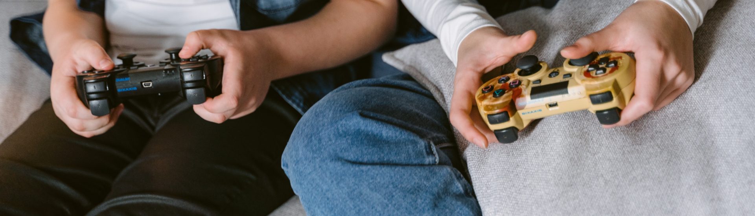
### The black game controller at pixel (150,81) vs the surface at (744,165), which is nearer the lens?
surface at (744,165)

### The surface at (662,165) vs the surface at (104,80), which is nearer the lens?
surface at (662,165)

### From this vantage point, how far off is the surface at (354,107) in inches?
27.9

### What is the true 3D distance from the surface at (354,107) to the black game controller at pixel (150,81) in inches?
8.6

